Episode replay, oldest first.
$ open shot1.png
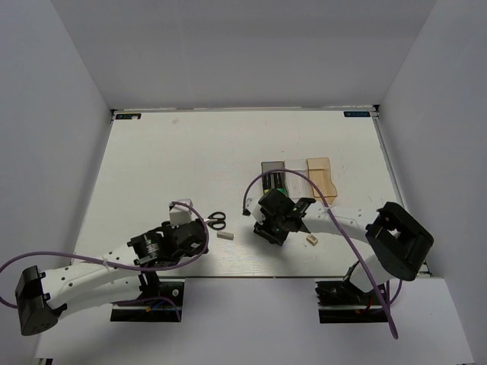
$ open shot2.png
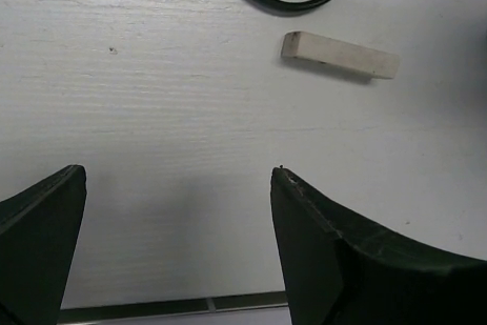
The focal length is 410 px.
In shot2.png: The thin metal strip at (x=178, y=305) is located 11.1 centimeters from the end effector's fingertips.
